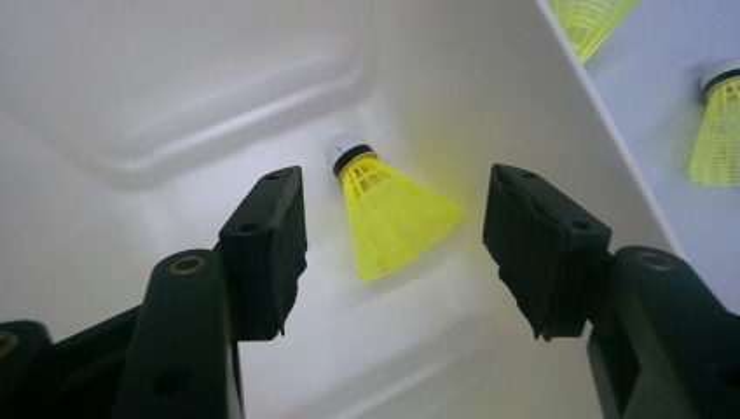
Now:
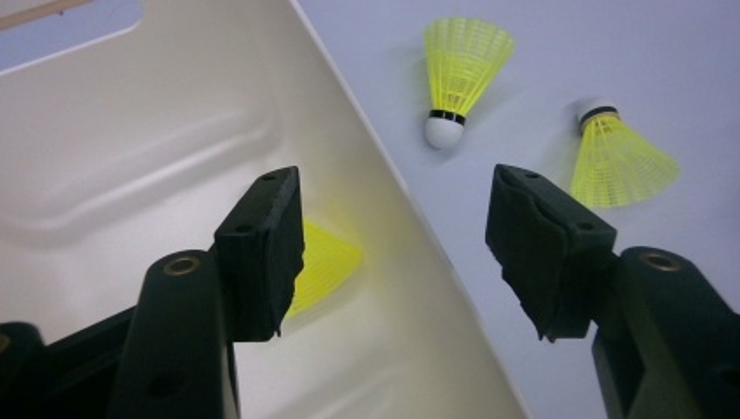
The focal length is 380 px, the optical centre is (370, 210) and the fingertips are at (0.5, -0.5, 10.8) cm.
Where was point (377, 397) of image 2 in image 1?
[462, 370]
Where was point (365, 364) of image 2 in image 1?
[451, 334]
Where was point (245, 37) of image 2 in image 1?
out of view
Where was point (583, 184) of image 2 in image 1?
[702, 159]
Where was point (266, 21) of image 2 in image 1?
out of view
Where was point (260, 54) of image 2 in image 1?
out of view
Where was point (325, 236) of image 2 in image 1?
[425, 193]
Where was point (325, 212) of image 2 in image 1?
[423, 165]
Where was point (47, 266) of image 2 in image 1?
[132, 207]
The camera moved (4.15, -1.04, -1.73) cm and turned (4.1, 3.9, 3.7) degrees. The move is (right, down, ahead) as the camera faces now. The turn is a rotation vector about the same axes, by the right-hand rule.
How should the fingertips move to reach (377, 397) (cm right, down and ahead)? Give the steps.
Match in image 1: (462, 370)
Lens distortion: small
Corrected for the turn = (462, 370) rotated by (-4.1, -3.9, -3.7) degrees = (449, 395)
Disparity in x = 449 − 377 = 72 px
Pixels from centre = 449 − 370 = 79 px
Depth = (focal length × move right − pixels from centre × move ahead) ÷ disparity = (380 × 4.15 − 79 × (-1.73)) ÷ 72 = (1577 − (-136.67)) ÷ 72 = 1713.67 ÷ 72 = 23.8 cm
Right of the camera = (x − centre x) × depth ÷ focal length = (377 − 370) × 23.8 ÷ 380 = 0.4 cm
Down from the camera = (y − centre y) × depth ÷ focal length = (397 − 210) × 23.8 ÷ 380 = 11.7 cm
Offset = (right, down, depth) − fingertips = (0.4, 11.7, 23.8) − (0.5, -0.5, 10.8) = (-0.1, 12.2, 13.0) cm
If I closed now, would that point be between the fingertips? no
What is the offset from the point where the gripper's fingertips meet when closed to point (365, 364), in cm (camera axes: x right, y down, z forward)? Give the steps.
Match in image 1: (451, 334)
Lens distortion: small
Corrected for the turn = (451, 334) rotated by (-4.1, -3.9, -3.7) degrees = (435, 358)
Disparity in x = 435 − 365 = 70 px
Pixels from centre = 435 − 370 = 65 px
Depth = (focal length × move right − pixels from centre × move ahead) ÷ disparity = (380 × 4.15 − 65 × (-1.73)) ÷ 70 = (1577 − (-112.45)) ÷ 70 = 1689.45 ÷ 70 = 24.1 cm
Right of the camera = (x − centre x) × depth ÷ focal length = (365 − 370) × 24.1 ÷ 380 = -0.3 cm
Down from the camera = (y − centre y) × depth ÷ focal length = (364 − 210) × 24.1 ÷ 380 = 9.8 cm
Offset = (right, down, depth) − fingertips = (-0.3, 9.8, 24.1) − (0.5, -0.5, 10.8) = (-0.8, 10.3, 13.3) cm
If I closed now, would that point be between the fingertips? no
